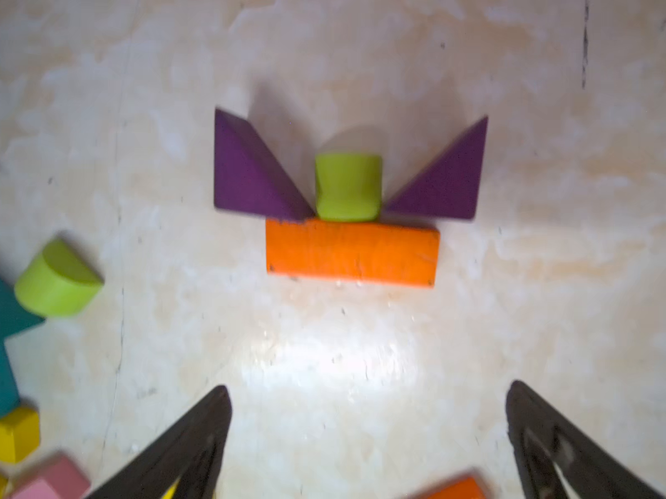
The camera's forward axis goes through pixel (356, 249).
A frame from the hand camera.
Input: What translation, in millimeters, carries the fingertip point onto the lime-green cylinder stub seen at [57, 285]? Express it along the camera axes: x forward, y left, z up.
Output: 61, 171, 31
